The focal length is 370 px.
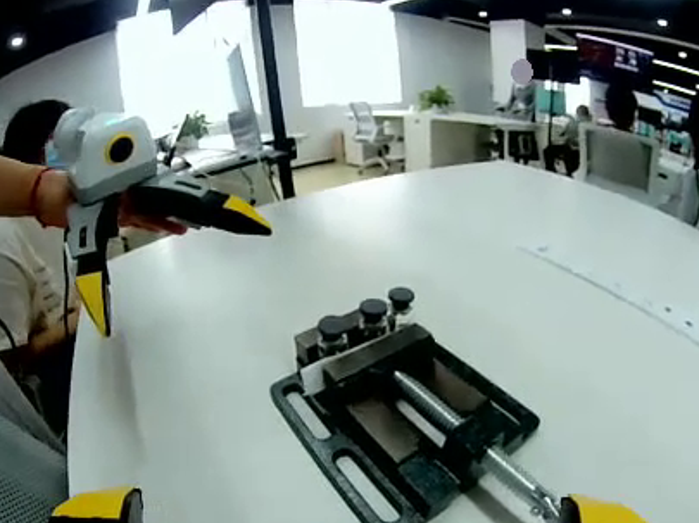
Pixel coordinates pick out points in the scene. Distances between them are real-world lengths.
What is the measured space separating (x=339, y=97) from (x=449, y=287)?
530.5cm

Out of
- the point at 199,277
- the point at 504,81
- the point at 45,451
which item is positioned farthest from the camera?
the point at 504,81

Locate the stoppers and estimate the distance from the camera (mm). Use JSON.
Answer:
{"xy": [373, 308], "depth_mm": 251}

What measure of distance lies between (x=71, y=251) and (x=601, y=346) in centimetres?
47.9

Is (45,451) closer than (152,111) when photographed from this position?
Yes

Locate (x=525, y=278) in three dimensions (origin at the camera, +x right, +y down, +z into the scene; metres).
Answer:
(0.210, 0.015, 0.401)

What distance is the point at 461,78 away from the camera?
569.3 centimetres

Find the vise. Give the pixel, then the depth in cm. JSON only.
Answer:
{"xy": [403, 406], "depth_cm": 21.7}

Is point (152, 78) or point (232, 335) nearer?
point (232, 335)

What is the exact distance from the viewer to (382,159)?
4878 mm

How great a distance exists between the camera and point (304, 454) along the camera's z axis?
21.0 cm

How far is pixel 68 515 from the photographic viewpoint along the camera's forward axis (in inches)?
2.33

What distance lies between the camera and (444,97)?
4561 mm

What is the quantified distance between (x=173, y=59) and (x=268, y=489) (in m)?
4.882

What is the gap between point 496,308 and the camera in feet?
1.149

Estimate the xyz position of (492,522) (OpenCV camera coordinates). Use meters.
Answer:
(0.084, 0.143, 0.155)

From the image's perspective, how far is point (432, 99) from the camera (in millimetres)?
4593

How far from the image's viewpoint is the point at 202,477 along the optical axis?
0.631 feet

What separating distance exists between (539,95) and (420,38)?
268.8cm
